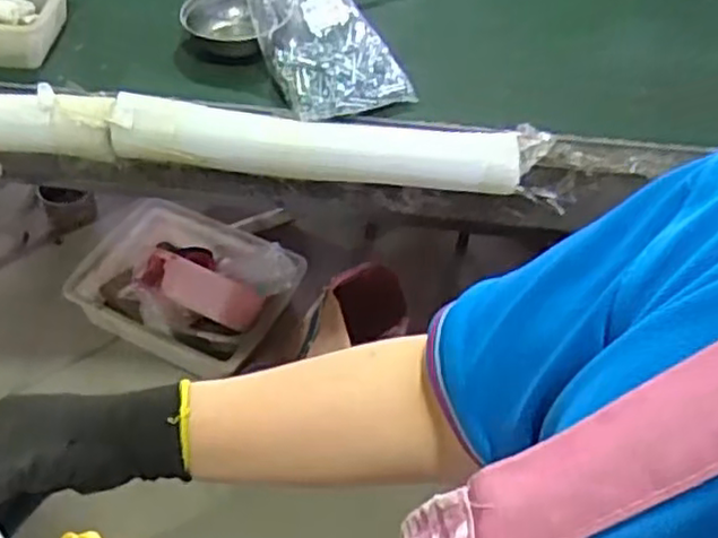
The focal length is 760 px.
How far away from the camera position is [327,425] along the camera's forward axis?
429mm

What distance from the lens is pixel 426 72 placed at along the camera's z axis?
1051 mm

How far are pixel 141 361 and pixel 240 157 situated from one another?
3.282 ft

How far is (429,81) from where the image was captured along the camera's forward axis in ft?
3.400

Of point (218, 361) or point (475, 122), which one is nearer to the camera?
point (475, 122)

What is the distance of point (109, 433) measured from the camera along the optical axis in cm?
42.8

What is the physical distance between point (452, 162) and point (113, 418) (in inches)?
22.35

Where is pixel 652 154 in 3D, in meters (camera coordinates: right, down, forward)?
(0.345, -0.137, 0.940)

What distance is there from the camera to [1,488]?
1.333ft

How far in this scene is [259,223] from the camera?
1.987 meters

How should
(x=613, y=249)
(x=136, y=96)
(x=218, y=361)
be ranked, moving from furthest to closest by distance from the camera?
(x=218, y=361) → (x=136, y=96) → (x=613, y=249)

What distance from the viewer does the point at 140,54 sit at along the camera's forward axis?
1.034 metres

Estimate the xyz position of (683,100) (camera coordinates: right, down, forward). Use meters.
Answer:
(0.450, -0.238, 1.112)

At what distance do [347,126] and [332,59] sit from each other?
0.100m

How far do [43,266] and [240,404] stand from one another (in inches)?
66.06

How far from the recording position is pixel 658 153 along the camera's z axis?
94.4 cm

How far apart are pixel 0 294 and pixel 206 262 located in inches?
20.22

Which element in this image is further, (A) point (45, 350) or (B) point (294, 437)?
(A) point (45, 350)

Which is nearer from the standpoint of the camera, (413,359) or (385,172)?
(413,359)

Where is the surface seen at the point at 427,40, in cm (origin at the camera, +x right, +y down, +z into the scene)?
(10.0, -34.3, 114.1)

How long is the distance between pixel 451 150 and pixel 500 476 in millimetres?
678

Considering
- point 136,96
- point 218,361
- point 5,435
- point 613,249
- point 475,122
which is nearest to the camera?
point 613,249

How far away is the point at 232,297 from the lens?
67.85 inches
